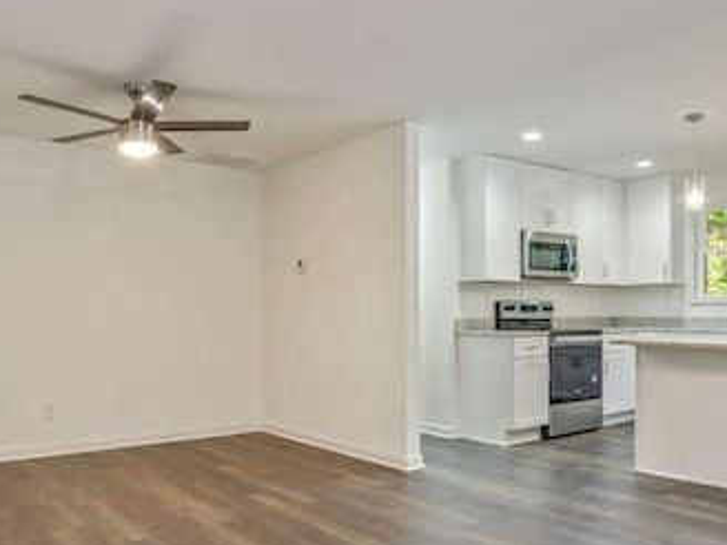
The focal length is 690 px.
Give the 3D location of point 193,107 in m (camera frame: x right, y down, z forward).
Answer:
(-1.14, -1.10, 4.77)

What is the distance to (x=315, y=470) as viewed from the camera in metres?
4.87

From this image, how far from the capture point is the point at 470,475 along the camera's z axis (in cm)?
469

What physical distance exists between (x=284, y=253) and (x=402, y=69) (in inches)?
108

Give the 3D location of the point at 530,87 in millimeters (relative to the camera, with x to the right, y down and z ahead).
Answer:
(1037, -1133, 4348)

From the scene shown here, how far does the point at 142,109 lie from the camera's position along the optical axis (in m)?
4.21

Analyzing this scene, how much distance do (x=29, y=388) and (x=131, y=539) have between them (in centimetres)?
249

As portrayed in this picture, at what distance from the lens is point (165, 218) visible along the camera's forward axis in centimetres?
614

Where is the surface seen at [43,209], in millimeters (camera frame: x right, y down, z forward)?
(-2534, -488, 5554)

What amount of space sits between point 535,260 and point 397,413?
7.58ft

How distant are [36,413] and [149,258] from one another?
1.56 meters

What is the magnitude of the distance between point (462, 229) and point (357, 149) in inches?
53.1

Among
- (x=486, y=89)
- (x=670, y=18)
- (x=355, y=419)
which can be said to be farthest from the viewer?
(x=355, y=419)

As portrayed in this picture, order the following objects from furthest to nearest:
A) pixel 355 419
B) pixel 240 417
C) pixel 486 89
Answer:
pixel 240 417 → pixel 355 419 → pixel 486 89

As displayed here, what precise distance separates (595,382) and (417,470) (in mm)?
2404

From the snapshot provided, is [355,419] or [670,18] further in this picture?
[355,419]

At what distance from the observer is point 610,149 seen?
6019 millimetres

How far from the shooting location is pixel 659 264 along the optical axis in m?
7.07

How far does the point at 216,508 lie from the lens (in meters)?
3.96

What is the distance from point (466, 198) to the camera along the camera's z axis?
6371mm

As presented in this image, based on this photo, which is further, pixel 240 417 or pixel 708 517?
pixel 240 417

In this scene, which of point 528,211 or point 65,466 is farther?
point 528,211

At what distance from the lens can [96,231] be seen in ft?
19.0
